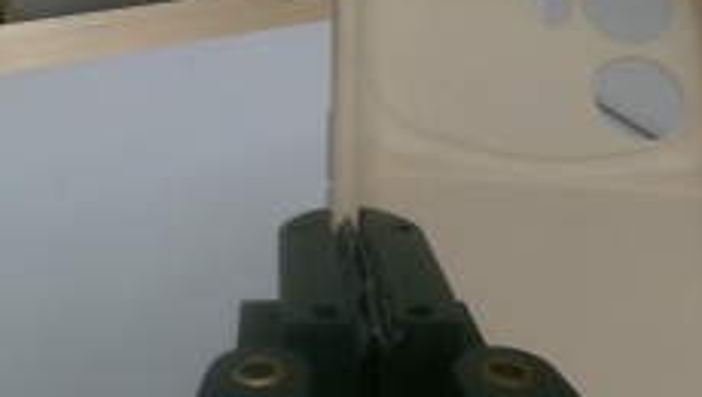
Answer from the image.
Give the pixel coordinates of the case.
(550, 239)
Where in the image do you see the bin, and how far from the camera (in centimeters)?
Bin not found
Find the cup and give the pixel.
No cup in this image
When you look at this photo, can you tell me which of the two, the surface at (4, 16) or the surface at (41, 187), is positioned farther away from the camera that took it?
The surface at (4, 16)
